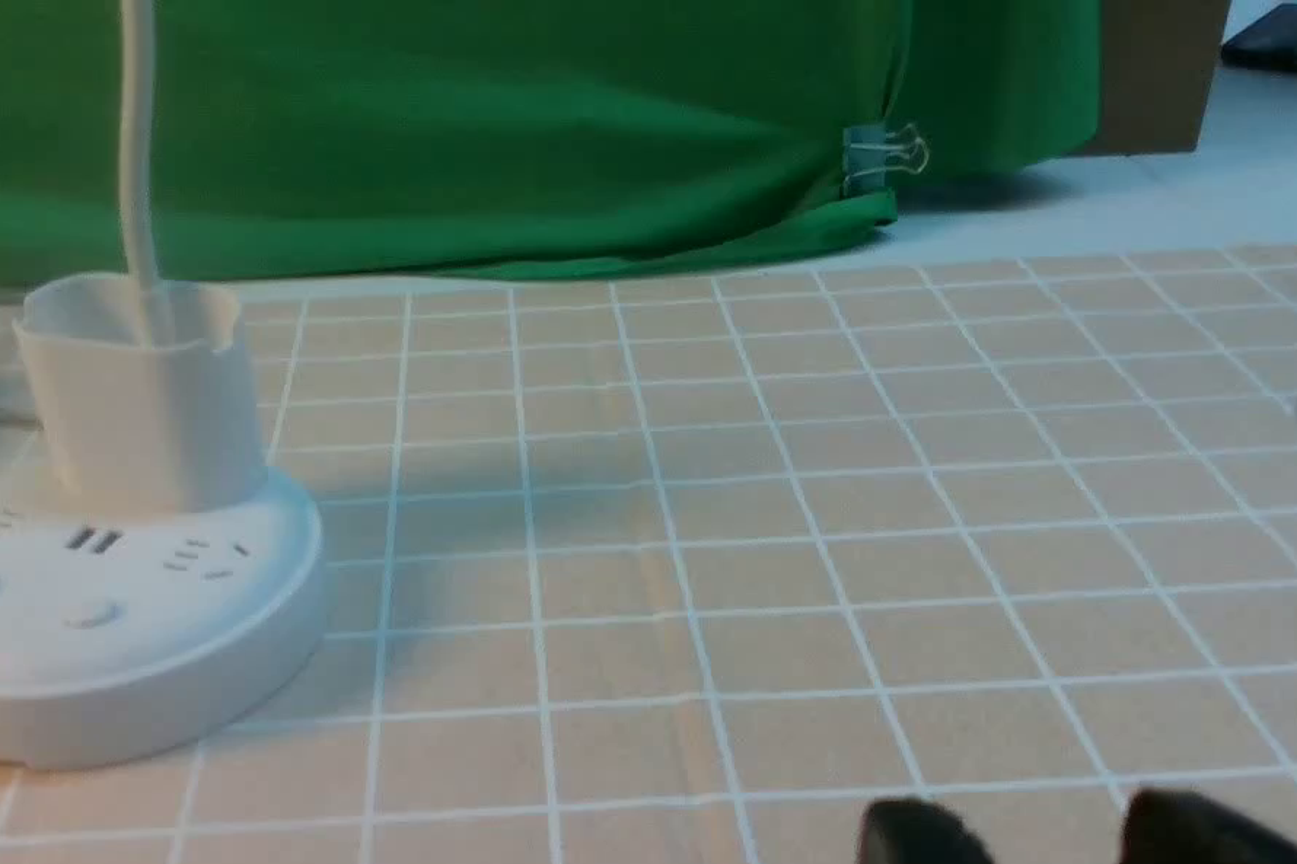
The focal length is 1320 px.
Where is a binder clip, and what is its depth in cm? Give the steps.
Location: (886, 149)
Endpoints: (842, 161), (928, 156)
Size in the image = √((928 − 842)² + (161 − 156)²) = 86 px
Actual size ≈ 4.1 cm
Distance from the camera = focal length × actual size ÷ size in the image = 1320 × 4.1 ÷ 86 = 62.9 cm
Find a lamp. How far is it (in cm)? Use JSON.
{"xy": [88, 625], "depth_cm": 35.8}
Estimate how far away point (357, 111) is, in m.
0.602
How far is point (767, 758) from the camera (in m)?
0.354
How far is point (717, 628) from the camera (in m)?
0.401
